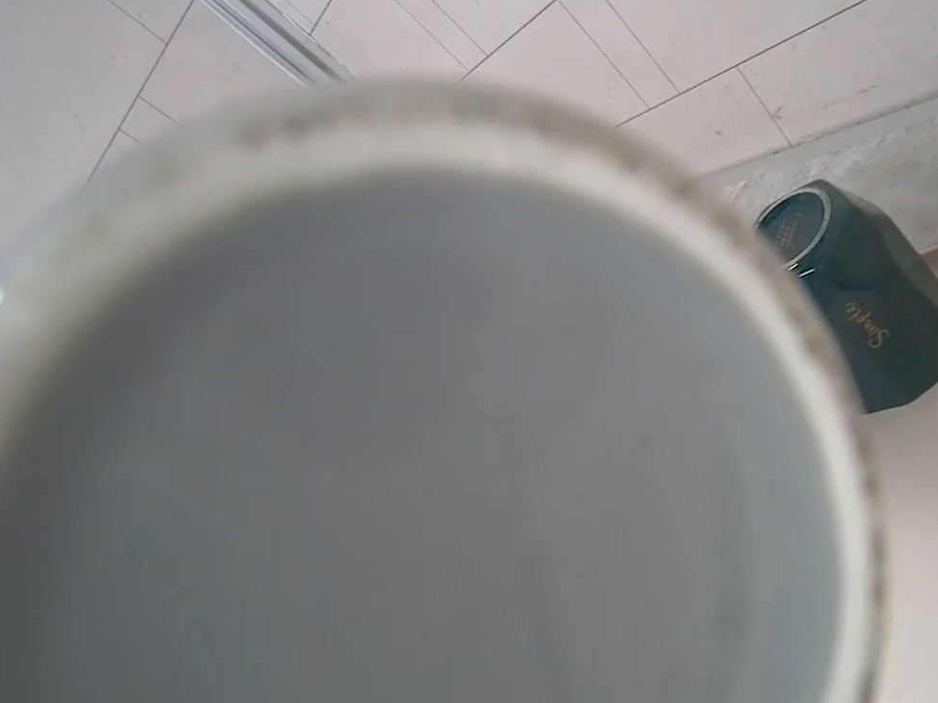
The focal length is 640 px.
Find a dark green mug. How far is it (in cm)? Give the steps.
Location: (867, 318)
Opposite edges: (808, 183), (929, 388)
Span in the image = √((929 − 808)² + (388 − 183)²) = 238 px
Real span ≈ 13.2 cm
Depth = focal length × real span ÷ span in the image = 640 × 13.2 ÷ 238 = 35.5 cm
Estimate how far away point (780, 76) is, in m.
0.490
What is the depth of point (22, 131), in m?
0.624
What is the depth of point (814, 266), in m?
0.318
